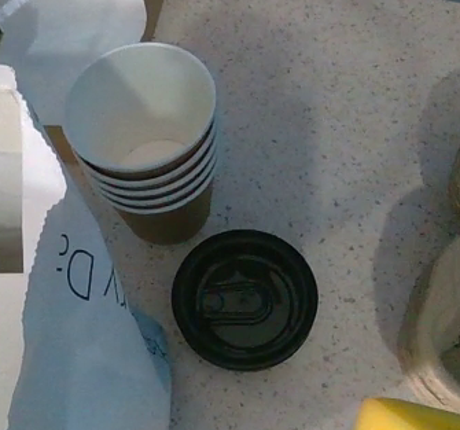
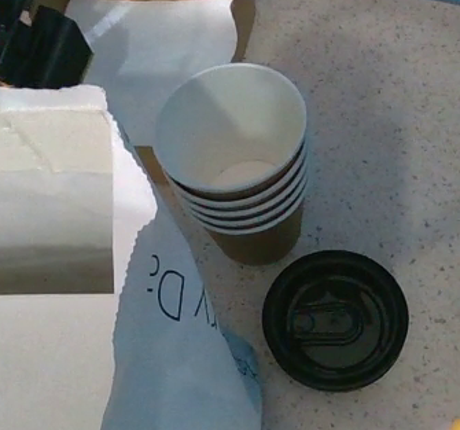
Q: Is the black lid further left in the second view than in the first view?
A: no
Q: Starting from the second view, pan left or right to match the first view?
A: right
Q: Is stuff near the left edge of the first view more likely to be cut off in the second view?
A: no
